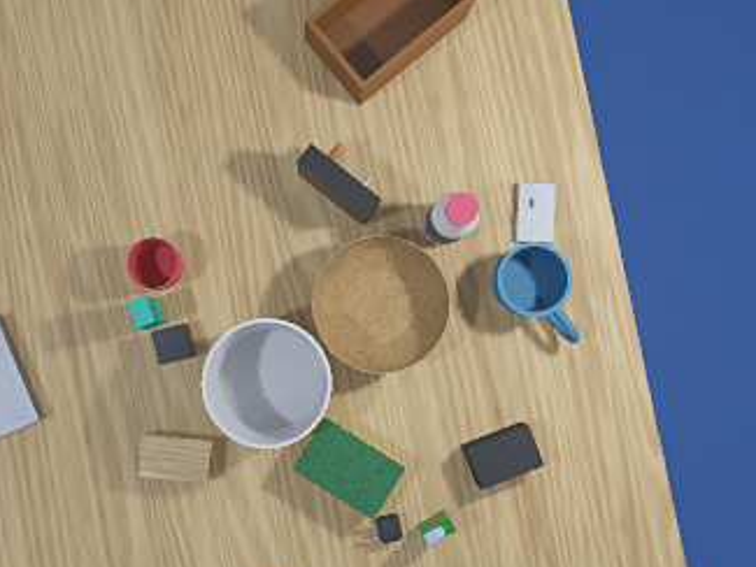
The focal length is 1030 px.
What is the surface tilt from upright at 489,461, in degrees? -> roughly 90 degrees
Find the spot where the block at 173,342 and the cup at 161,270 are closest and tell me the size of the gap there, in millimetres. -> roughly 38 millimeters
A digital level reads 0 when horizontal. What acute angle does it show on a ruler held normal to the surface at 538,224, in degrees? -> roughly 90 degrees
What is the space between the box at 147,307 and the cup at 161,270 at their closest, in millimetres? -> roughly 7 millimeters
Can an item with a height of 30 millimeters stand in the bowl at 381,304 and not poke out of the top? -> yes
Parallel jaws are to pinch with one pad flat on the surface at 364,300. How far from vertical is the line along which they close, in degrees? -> roughly 0 degrees
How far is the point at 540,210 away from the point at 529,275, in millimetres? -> roughly 68 millimeters
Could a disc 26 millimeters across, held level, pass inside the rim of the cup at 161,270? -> yes
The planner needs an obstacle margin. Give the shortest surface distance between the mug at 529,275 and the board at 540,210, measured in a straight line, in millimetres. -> roughly 9 millimeters
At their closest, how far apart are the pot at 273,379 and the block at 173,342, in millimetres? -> roughly 23 millimeters
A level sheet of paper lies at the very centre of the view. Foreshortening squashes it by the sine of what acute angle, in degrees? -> roughly 85 degrees
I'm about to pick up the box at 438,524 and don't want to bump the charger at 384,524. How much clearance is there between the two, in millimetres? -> roughly 16 millimeters
